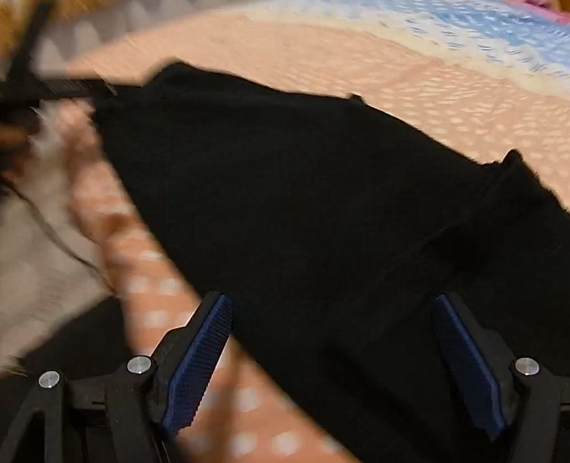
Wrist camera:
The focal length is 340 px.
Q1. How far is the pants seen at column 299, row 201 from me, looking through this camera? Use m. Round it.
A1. 0.18 m.

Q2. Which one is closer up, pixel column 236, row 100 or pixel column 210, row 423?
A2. Pixel column 210, row 423.

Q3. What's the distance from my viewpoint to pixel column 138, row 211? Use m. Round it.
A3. 0.21 m.

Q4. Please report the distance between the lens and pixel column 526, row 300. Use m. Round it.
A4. 0.11 m.

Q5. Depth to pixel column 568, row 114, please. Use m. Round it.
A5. 0.25 m.

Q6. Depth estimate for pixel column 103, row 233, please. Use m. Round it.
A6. 0.21 m.

